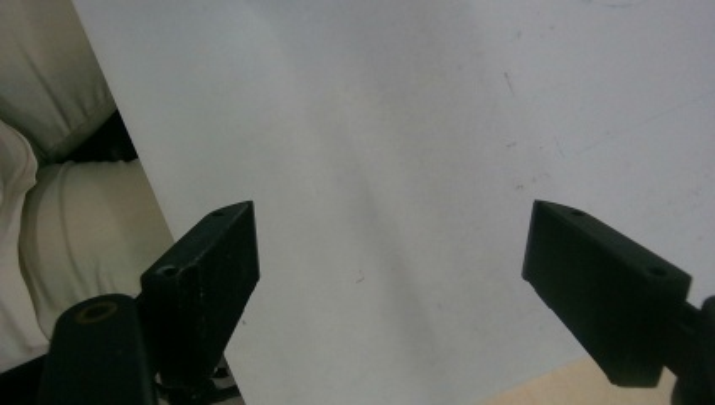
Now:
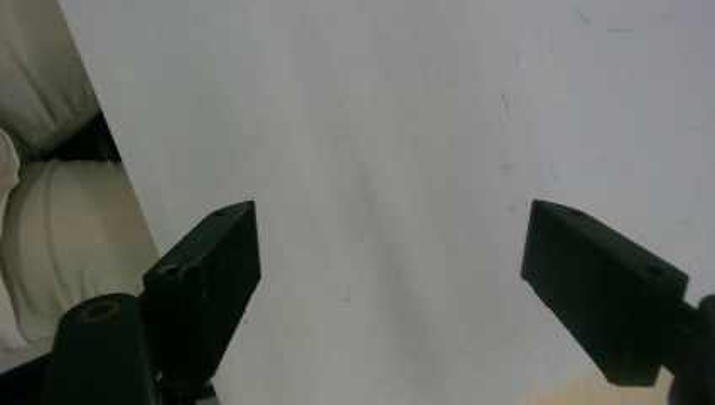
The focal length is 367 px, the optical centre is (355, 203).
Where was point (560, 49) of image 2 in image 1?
[561, 27]
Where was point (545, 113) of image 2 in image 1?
[548, 91]
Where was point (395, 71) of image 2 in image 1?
[399, 55]
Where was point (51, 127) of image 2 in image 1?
[65, 131]
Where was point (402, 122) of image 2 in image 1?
[407, 104]
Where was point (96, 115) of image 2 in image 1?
[108, 118]
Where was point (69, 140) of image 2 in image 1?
[82, 144]
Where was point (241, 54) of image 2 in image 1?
[250, 44]
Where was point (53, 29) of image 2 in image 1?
[66, 35]
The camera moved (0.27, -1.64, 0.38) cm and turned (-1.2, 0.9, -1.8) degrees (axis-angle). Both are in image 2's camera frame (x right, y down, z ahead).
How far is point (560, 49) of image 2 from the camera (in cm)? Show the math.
Match in image 1: (561, 27)
Lens distortion: small
Without the rotation = (561, 27) rotated by (1.2, -0.9, 1.8) degrees = (561, 26)
Shift in y = 26 - 49 = -23 px
Pixels from centre = 26 - 203 = -177 px
Depth = (focal length × move down - pixels from centre × move ahead) / shift = (367 × (-1.64) - (-177) × 0.38) / (-23) = (-601.88 - (-67.26)) / (-23) = -534.62 / (-23) = 23.2 cm
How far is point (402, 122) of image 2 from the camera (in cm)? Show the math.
Match in image 1: (407, 104)
Lens distortion: small
Without the rotation = (407, 104) rotated by (1.2, -0.9, 1.8) degrees = (405, 98)
Shift in y = 98 - 122 = -24 px
Pixels from centre = 98 - 203 = -105 px
Depth = (focal length × move down - pixels from centre × move ahead) / shift = (367 × (-1.64) - (-105) × 0.38) / (-24) = (-601.88 - (-39.9)) / (-24) = -561.98 / (-24) = 23.4 cm
